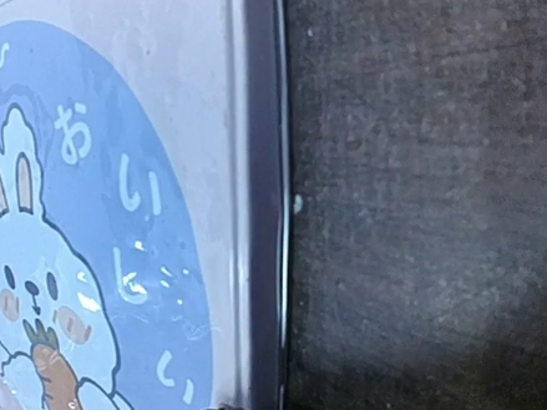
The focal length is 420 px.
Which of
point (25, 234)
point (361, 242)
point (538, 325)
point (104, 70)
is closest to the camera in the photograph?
point (538, 325)

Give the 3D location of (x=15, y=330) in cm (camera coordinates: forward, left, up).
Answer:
(14.2, 10.2, -5.1)

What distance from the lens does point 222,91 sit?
0.075 metres

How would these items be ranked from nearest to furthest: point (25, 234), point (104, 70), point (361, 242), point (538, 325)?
point (538, 325) < point (361, 242) < point (104, 70) < point (25, 234)

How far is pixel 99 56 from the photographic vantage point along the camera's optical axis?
90 mm

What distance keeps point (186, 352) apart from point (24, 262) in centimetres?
7.5

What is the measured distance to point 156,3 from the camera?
7.9 cm

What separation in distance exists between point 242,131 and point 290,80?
0.014 meters

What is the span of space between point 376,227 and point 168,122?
1.79 inches

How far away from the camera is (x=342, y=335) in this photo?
76 millimetres

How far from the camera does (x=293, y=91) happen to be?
76 millimetres

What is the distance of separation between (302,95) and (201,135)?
20 millimetres

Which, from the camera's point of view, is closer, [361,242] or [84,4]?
[361,242]

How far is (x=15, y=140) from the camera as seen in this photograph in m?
0.115

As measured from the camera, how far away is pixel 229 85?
0.074 metres

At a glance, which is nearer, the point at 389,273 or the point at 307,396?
the point at 389,273

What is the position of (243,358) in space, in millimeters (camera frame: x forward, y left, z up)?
(81, 6, -31)

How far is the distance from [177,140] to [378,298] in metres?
0.048

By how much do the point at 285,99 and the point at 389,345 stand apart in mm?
48

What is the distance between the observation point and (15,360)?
0.148 m

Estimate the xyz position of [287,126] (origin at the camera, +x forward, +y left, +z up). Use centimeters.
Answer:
(7.8, -0.3, 1.5)

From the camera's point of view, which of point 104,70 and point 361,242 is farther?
point 104,70

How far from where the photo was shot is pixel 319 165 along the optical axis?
2.93 inches
